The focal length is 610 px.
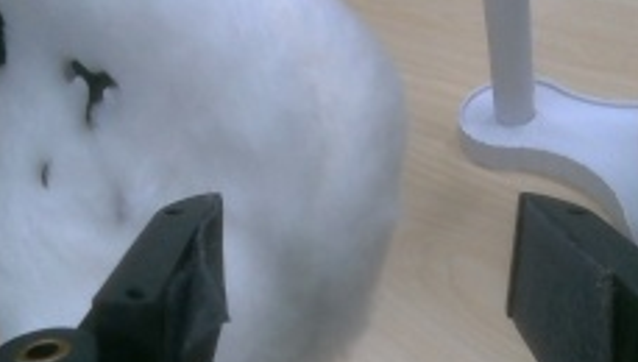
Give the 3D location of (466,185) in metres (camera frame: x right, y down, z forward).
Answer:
(0.073, 0.002, 0.302)

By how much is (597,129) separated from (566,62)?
0.08 meters

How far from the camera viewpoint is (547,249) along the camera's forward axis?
0.291 ft

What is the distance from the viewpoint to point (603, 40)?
1.181 ft

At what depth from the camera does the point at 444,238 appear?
28.1 cm

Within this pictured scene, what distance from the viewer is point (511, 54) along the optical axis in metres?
0.28

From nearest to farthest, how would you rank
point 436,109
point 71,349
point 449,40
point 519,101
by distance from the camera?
point 71,349, point 519,101, point 436,109, point 449,40

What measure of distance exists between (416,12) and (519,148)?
0.18 metres

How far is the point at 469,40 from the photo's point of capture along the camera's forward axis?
39.6 cm

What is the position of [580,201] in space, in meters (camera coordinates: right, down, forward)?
(0.120, 0.010, 0.278)

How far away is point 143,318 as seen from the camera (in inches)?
2.67

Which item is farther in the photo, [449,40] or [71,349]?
[449,40]

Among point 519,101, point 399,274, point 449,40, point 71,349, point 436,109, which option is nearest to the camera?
point 71,349

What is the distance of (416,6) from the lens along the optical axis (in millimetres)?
443

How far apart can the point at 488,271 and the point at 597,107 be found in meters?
0.10

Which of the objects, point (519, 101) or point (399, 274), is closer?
point (399, 274)

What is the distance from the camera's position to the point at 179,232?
0.09 m

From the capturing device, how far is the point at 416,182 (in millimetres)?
312

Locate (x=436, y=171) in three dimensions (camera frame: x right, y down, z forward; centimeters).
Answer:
(6.1, -0.5, 31.5)

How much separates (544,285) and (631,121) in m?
0.23

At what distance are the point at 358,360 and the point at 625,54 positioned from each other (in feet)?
0.78

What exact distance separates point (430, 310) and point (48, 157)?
0.534 ft

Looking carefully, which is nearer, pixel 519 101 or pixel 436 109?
pixel 519 101
